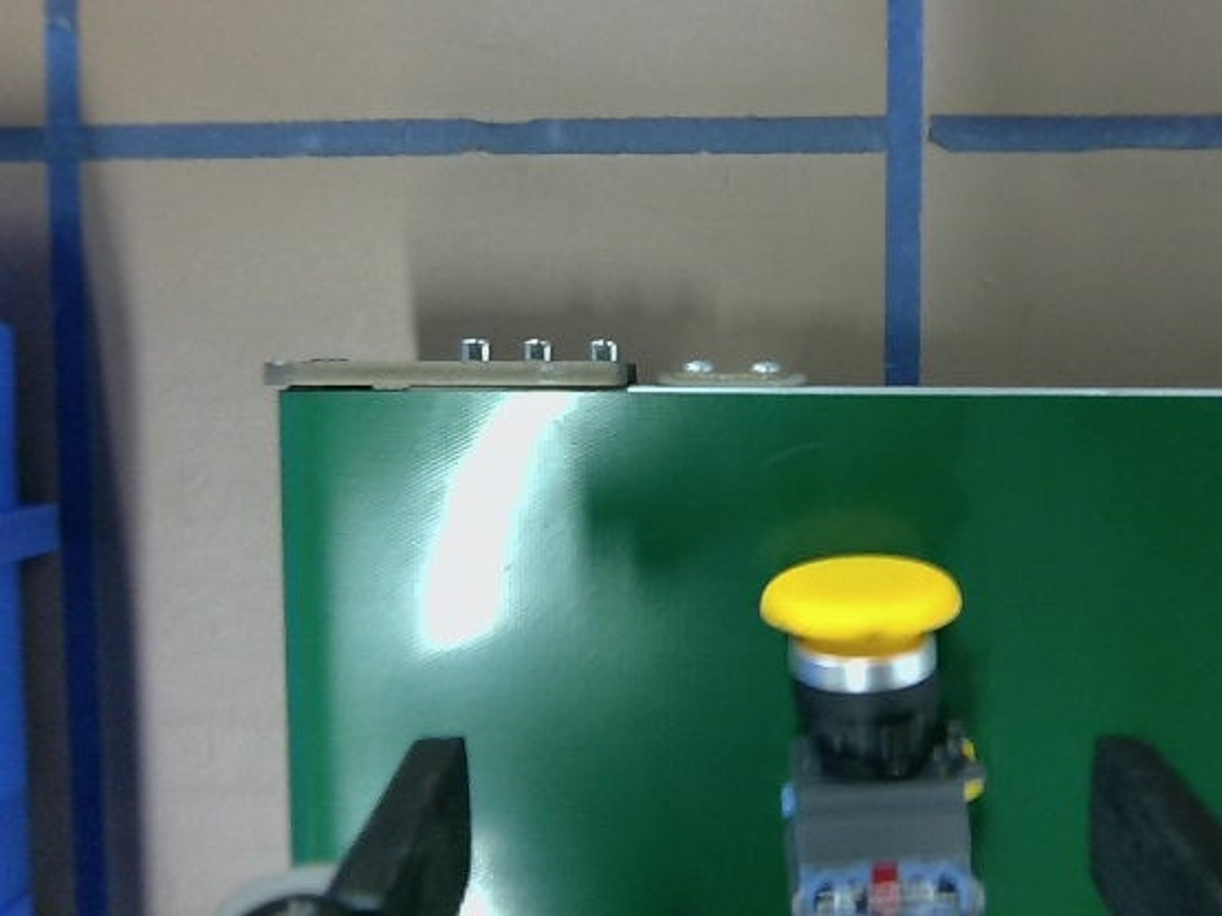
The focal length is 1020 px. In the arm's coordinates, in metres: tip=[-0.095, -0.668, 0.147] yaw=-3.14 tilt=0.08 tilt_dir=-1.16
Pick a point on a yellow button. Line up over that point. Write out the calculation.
Yellow button: at (848, 606)
Where the gripper would land: (776, 635)
Error right in the picture: about 0.016 m
Error up in the picture: about 0.008 m
Picture right, in the arm's axes = (cos(yaw), sin(yaw)) = (cos(-3.14), sin(-3.14)) = (-1.000, -0.002)
Picture up, in the arm's axes = (-sin(yaw), cos(yaw)) = (0.002, -1.000)
Move = error right * picture right + error up * picture up = 0.016 * (-1.000, -0.002) + 0.008 * (0.002, -1.000) = (-0.016, -0.008) m
Goal = tip + move = (-0.095, -0.668) + (-0.016, -0.008) = (-0.111, -0.676) m
Length of the move = sqrt((-0.016)^2 + (-0.008)^2) = 0.018 m
Lined up before the move (within 0.02 m)? 0.018 < 0.02, so yes
